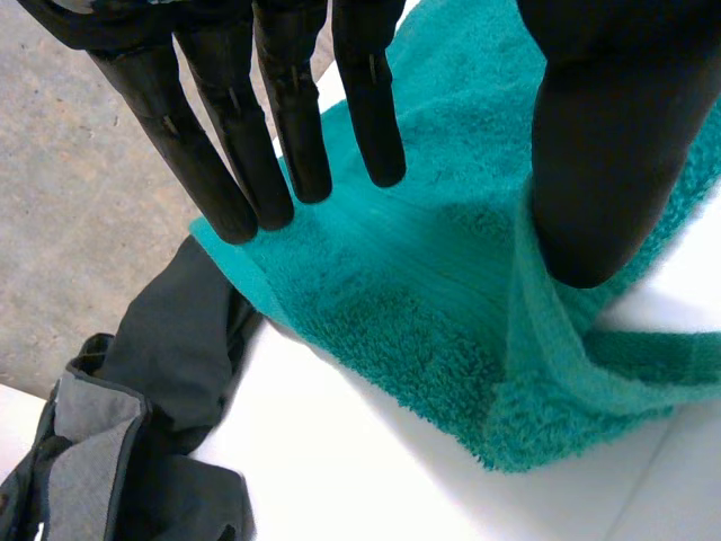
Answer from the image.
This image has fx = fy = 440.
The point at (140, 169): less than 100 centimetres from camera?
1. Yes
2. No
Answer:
1.
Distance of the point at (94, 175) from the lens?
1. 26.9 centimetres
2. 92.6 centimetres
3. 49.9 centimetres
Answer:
3.
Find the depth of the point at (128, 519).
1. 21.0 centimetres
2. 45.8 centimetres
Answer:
1.
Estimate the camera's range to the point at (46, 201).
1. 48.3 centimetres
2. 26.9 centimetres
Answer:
1.
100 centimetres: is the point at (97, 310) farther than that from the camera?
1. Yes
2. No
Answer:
2.
